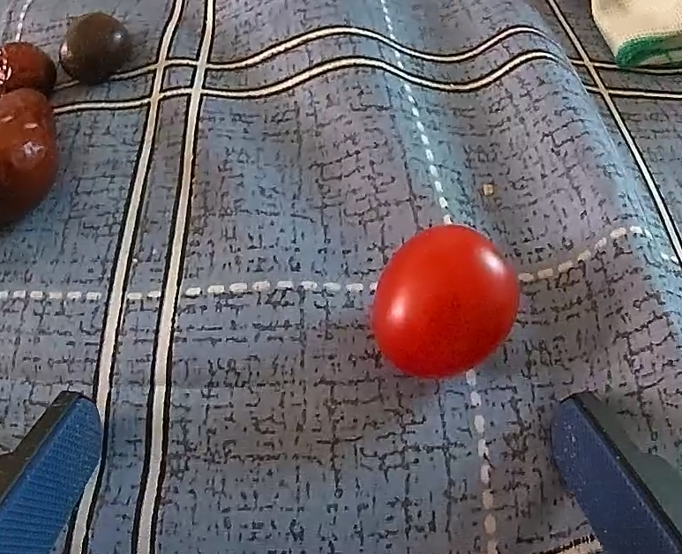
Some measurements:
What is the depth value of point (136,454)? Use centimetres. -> Estimated at 11 cm.
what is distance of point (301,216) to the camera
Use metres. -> Roughly 0.14 m from the viewpoint.
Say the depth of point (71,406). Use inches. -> Its depth is about 4 in.
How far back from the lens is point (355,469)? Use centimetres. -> It's about 11 cm away.
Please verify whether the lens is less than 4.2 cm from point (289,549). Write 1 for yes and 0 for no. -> 0
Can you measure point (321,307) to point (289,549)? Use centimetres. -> Roughly 6 cm in a straight line.
